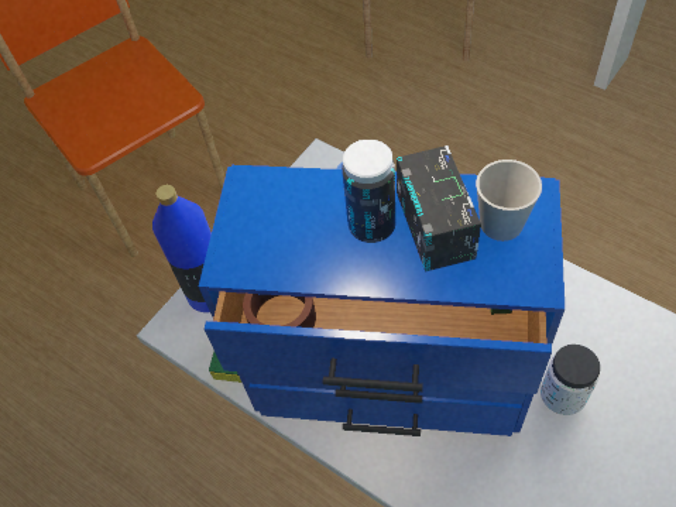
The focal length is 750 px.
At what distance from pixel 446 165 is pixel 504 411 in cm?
43.0

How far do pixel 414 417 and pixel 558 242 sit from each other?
402 mm

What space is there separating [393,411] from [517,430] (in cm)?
21.5

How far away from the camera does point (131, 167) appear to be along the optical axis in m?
2.78

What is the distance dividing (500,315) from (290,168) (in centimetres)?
35.8

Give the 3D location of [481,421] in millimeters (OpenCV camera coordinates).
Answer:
(230, 268, 1193)

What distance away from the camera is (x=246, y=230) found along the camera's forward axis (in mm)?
996

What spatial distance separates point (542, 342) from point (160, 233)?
64.1cm

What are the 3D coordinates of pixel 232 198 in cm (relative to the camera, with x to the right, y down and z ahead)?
(-14.4, -7.5, 102.8)

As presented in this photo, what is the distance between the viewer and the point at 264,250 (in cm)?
97.6

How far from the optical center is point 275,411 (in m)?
1.26

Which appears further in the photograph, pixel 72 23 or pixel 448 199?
pixel 72 23

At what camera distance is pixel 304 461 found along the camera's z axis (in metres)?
2.12

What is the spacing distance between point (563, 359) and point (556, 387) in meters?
0.05

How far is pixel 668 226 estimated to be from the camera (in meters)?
2.46

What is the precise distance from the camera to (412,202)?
35.83 inches

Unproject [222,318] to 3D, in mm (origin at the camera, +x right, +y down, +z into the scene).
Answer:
(-151, 85, 977)

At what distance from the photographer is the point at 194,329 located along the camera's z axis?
1.40 m

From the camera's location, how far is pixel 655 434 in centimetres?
122.8
